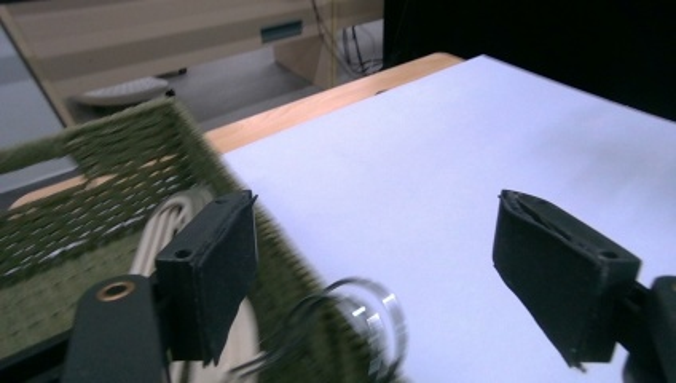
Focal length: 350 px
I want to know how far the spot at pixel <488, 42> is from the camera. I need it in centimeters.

112.5 cm.

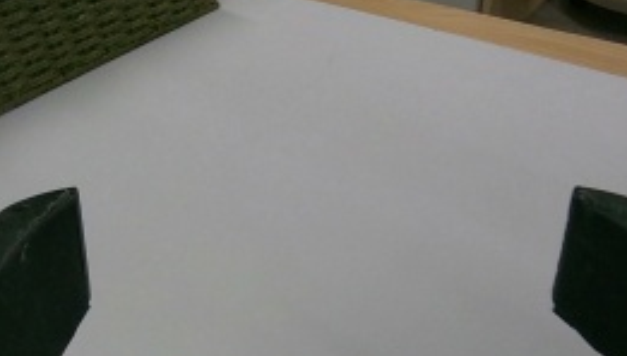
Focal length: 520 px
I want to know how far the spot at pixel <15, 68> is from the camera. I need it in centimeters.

40.8 cm.

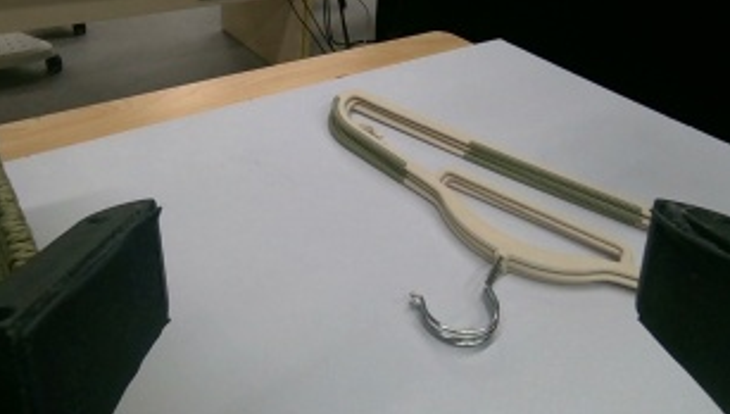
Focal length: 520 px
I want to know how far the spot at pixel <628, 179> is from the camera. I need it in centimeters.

47.2 cm.

